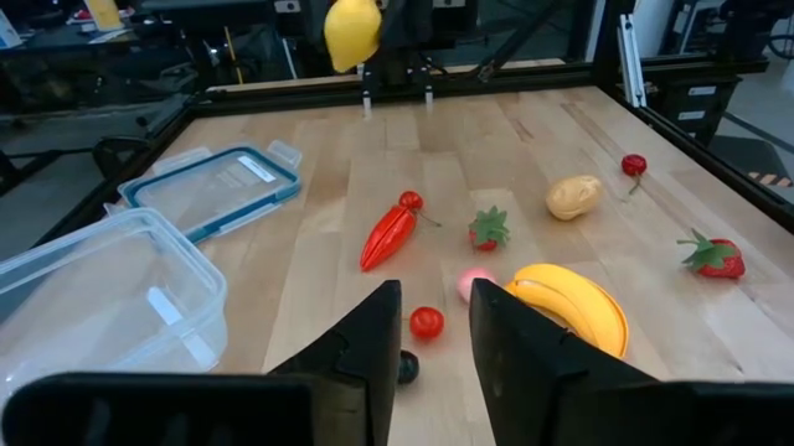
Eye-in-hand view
**Question:** How wide does the hand have to open to take the red cherry located at x=426, y=316?
Options: 0.013 m | 0.024 m | 0.007 m
**Answer:** 0.024 m

**Question:** Tell me how far into the scene the red cherry located at x=426, y=316 sits, measured from the camera.
Options: 0.618 m | 0.296 m | 1.293 m | 2.704 m
**Answer:** 0.296 m

